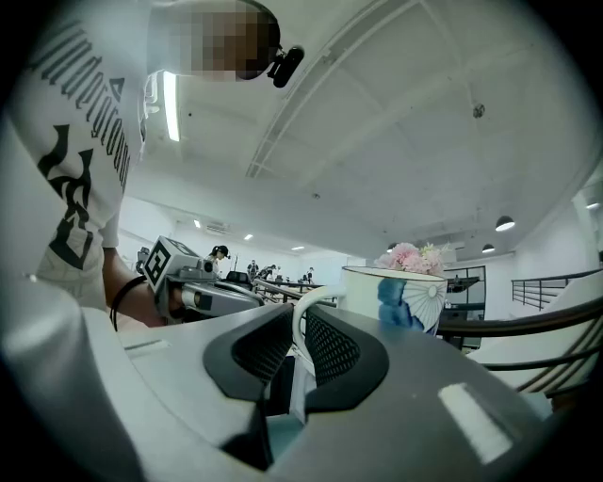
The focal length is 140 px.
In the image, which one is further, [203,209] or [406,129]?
[203,209]

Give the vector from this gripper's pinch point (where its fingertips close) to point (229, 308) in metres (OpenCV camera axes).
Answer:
(-0.088, 0.041, 0.057)

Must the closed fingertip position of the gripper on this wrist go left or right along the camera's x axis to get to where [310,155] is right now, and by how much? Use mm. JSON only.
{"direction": "right", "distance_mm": 179}

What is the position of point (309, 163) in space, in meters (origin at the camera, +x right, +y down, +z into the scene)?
(0.161, -1.616, 2.937)

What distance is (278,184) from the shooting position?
357.9cm

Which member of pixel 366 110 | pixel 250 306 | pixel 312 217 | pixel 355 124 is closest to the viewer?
pixel 250 306

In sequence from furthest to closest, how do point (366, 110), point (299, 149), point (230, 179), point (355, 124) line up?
point (230, 179) > point (299, 149) > point (355, 124) > point (366, 110)

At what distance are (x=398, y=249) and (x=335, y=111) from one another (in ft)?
8.24

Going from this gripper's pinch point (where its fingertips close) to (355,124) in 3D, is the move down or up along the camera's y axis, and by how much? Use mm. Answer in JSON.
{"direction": "up", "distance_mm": 1917}

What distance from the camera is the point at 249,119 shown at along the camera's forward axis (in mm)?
1878

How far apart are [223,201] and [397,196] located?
447.1 centimetres

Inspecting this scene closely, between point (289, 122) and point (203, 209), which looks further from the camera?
point (203, 209)

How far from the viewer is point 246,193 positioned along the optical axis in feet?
10.61

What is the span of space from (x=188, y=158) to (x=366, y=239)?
6067 millimetres

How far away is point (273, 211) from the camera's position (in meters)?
3.55

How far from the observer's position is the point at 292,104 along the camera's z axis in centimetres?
157.7

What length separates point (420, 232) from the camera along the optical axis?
4821 mm

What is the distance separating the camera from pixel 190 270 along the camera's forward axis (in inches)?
7.36

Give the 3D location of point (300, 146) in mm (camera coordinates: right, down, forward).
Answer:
(-41, -1771, 2526)

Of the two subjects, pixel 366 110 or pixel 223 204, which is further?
pixel 223 204

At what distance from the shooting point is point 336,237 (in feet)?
14.74

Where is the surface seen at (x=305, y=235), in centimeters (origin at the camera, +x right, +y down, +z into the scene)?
(9.9, -2.3, 398.7)

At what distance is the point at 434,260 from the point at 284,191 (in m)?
3.75

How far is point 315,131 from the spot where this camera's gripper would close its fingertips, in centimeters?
282.6

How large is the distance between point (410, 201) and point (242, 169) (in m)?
4.64

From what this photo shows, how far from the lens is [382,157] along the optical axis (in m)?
2.48

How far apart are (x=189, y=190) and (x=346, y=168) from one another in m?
3.56
